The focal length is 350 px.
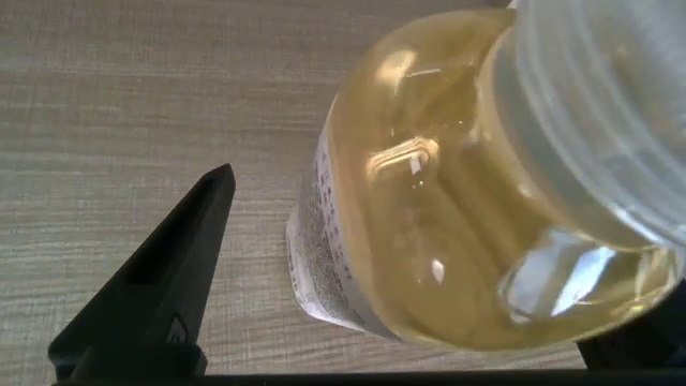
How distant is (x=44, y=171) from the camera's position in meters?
0.167

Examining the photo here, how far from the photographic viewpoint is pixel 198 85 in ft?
0.661

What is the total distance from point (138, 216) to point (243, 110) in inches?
3.13

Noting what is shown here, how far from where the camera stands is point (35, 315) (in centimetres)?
14.6

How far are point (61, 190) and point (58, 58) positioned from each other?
0.080 m

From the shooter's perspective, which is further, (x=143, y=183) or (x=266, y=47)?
(x=266, y=47)

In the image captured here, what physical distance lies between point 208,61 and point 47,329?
0.517 ft

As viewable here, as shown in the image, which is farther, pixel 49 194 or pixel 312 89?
pixel 312 89

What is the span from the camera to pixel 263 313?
0.164m

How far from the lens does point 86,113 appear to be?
182 millimetres

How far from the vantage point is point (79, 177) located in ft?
0.556

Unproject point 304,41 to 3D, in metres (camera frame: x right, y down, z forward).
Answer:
(-0.025, -0.099, 0.230)

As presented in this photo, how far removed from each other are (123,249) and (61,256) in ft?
0.084

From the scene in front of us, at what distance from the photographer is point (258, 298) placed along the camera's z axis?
0.544 feet

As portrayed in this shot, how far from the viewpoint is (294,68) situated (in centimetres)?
22.0

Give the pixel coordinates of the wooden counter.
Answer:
(130,87)

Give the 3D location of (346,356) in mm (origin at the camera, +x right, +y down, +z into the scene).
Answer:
(2, 80, 165)
